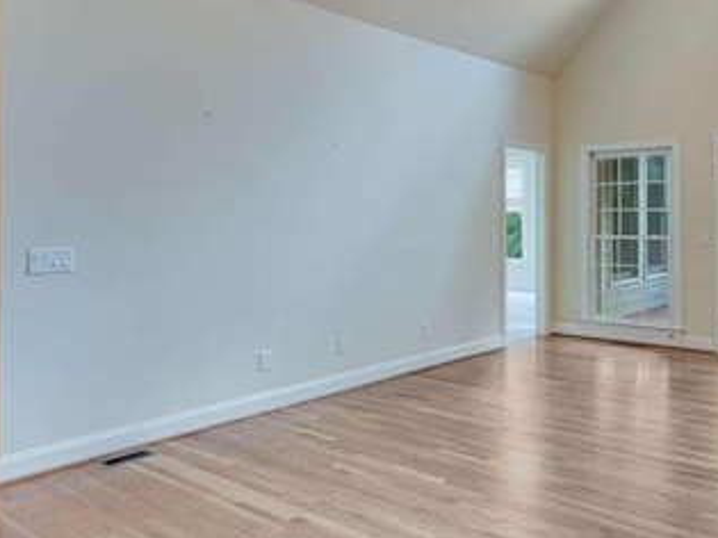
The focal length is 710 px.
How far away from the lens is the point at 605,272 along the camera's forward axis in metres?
7.14

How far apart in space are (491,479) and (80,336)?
2.25 meters

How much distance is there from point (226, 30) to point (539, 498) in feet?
10.7

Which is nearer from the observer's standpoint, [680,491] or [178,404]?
[680,491]

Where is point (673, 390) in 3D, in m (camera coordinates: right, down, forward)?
(2.30, 0.89, 5.03)

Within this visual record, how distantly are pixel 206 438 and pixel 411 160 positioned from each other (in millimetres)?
2661

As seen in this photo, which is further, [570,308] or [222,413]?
[570,308]

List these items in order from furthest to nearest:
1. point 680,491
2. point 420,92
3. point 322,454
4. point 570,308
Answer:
point 570,308 → point 420,92 → point 322,454 → point 680,491

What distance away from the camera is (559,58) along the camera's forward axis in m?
6.93

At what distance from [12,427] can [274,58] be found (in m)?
2.60

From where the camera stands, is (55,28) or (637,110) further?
(637,110)

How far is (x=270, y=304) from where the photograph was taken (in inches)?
192

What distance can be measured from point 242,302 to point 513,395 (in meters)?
2.01

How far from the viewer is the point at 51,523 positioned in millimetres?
3332

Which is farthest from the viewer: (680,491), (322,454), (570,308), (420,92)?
(570,308)

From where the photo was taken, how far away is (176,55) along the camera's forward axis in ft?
13.9

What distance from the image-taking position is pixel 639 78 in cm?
654

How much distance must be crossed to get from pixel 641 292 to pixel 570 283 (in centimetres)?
75

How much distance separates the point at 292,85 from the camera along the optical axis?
16.0 ft

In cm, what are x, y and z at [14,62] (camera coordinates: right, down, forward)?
(-167, -103, 366)

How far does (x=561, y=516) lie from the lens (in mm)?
3100

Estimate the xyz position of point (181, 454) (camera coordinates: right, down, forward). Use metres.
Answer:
(-0.93, 0.98, 4.11)

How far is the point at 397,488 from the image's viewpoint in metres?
3.49
